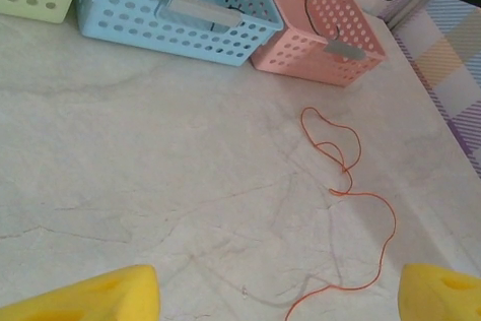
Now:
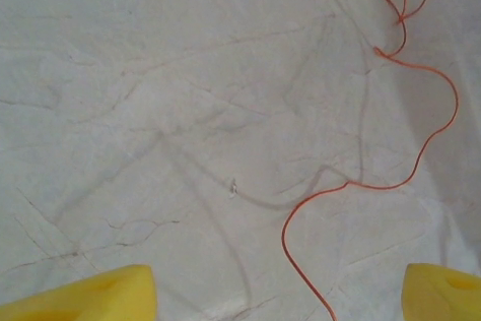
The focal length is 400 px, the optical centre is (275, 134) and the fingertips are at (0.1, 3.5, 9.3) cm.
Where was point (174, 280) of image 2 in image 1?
out of view
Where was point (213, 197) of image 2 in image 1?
[231, 298]
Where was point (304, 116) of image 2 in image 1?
[288, 240]
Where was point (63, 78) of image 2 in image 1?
[133, 225]
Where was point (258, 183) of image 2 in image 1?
[262, 288]
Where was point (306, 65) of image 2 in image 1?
[283, 206]
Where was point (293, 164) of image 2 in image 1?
[285, 273]
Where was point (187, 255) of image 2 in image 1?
out of view
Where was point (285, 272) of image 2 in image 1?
out of view
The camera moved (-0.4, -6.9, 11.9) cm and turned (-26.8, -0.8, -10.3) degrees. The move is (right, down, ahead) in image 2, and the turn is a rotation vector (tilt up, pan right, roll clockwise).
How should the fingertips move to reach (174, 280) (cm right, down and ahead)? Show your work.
In image 1: out of view, so can't triangulate
Depth by eye: about 20.6 cm
Right of the camera = (x - centre x) * depth / focal length = (174 - 275) * 20.6 / 400 = -5.2 cm
Down from the camera = (y - centre y) * depth / focal length = (280 - 134) * 20.6 / 400 = 7.5 cm
From the fingertips = (right, down, depth) - fingertips = (-5.2, 7.5, 20.6) - (0.1, 3.5, 9.3) = (-5.3, 4.0, 11.3) cm
Between the fingers? no
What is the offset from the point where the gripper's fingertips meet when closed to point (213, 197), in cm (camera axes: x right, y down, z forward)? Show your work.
In image 1: (231, 298)
Lens distortion: small
Corrected for the turn = (231, 298) rotated by (26.8, 0.8, 10.3) degrees = (229, 94)
Disparity in y = 94 - 197 = -103 px
Pixels from centre = 94 - 134 = -40 px
Depth = (focal length * move down - pixels from centre * move ahead) / disparity = (400 * (-6.9) - (-40) * 11.9) / (-103) = (-2760 - (-476)) / (-103) = -2284 / (-103) = 22.2 cm
Right of the camera = (x - centre x) * depth / focal length = (213 - 275) * 22.2 / 400 = -3.4 cm
Down from the camera = (y - centre y) * depth / focal length = (197 - 134) * 22.2 / 400 = 3.5 cm
From the fingertips = (right, down, depth) - fingertips = (-3.4, 3.5, 22.2) - (0.1, 3.5, 9.3) = (-3.5, 0.0, 12.9) cm
Between the fingers? no
